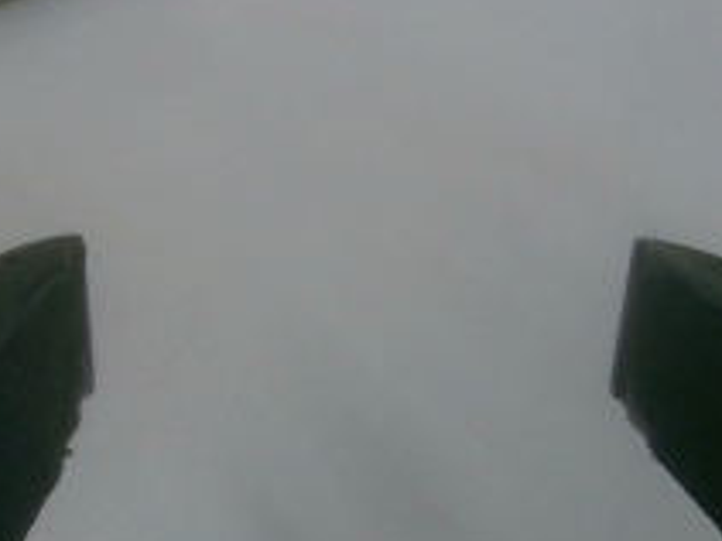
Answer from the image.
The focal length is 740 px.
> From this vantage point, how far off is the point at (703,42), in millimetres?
~326 millimetres
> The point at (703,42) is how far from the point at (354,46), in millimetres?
~148 millimetres
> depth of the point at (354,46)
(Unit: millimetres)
~326 millimetres
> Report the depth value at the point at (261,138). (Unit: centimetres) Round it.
~29 centimetres
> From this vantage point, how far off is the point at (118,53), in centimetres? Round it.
~32 centimetres
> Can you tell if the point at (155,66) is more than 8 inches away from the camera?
yes
